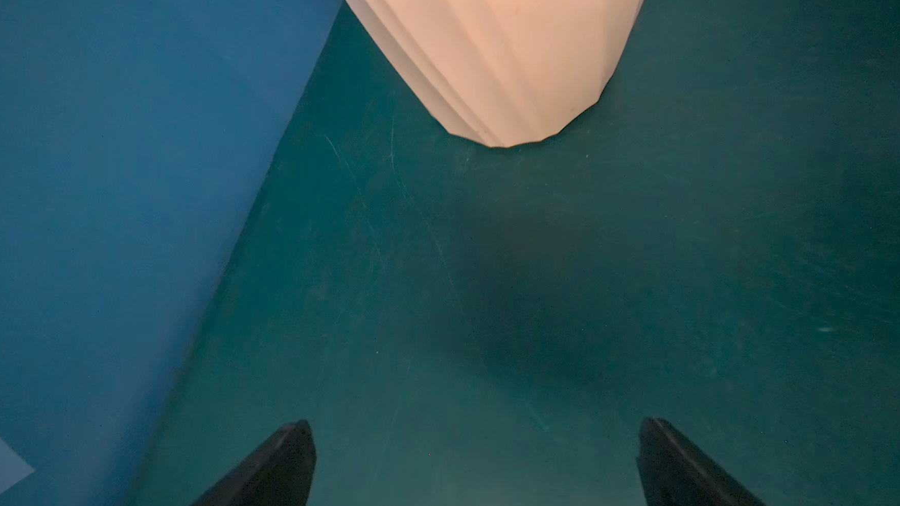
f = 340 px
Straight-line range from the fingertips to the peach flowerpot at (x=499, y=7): 0.122 m.
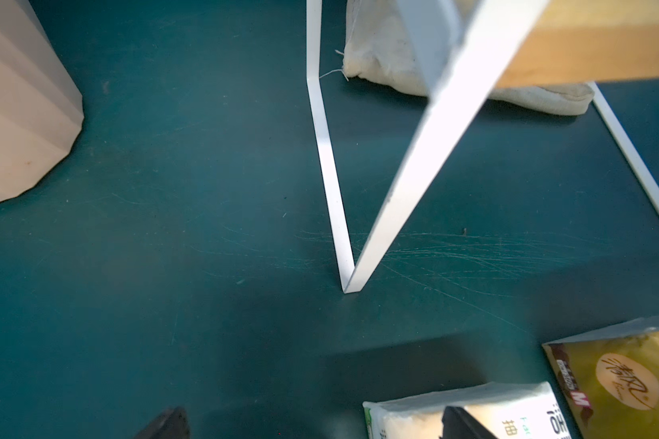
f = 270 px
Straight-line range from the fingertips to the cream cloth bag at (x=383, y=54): 0.266 m.
